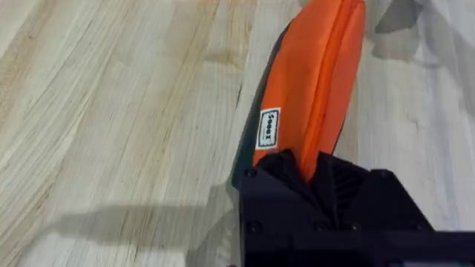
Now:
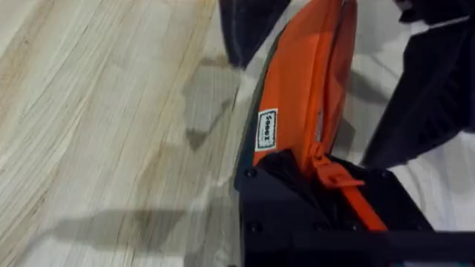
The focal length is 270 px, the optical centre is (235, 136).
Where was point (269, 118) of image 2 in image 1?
[271, 117]
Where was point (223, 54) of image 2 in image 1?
[227, 49]
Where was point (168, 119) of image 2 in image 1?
[172, 115]
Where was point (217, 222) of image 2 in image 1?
[220, 218]
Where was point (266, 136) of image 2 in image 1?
[268, 135]
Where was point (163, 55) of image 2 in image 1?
[167, 51]
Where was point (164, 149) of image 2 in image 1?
[167, 146]
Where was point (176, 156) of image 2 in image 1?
[179, 152]
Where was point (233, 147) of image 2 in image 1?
[236, 144]
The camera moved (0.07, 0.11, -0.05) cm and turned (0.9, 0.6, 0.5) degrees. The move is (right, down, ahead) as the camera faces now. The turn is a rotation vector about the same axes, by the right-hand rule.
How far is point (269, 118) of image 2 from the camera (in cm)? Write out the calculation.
In image 1: (271, 117)
Lens distortion: small
With the camera's turn undone = (271, 117) rotated by (-0.9, -0.6, -0.5) degrees = (268, 121)
Parallax in y = 121 - 118 = 3 px, too small to triangulate
Depth by eye ≈ 20.8 cm
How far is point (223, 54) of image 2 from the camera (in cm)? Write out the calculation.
In image 1: (227, 49)
Lens distortion: small
With the camera's turn undone = (227, 49) rotated by (-0.9, -0.6, -0.5) degrees = (223, 54)
Parallax in x = 223 - 223 = 0 px, too small to triangulate
Depth by eye ≈ 30.6 cm
